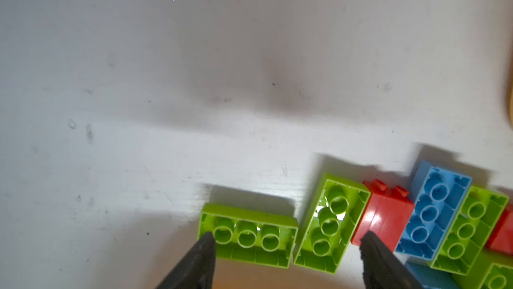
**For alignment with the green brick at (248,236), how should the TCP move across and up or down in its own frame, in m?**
Go 0.026 m to the left and 0.045 m down.

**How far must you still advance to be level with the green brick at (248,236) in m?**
Something like 0.037 m.

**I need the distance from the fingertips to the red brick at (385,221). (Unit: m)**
Approximately 0.083 m.

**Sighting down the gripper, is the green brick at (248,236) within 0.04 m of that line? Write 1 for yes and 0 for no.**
0

